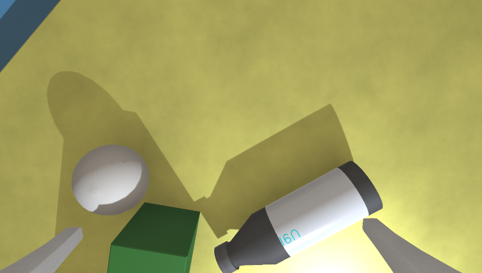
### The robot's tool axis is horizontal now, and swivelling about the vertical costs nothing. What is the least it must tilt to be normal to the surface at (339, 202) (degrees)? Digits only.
69

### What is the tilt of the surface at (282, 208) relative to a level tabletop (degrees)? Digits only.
66

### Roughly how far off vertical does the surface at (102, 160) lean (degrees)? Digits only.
40

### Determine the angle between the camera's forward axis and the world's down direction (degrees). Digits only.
9

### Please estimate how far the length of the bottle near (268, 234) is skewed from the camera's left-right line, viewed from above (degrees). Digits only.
30

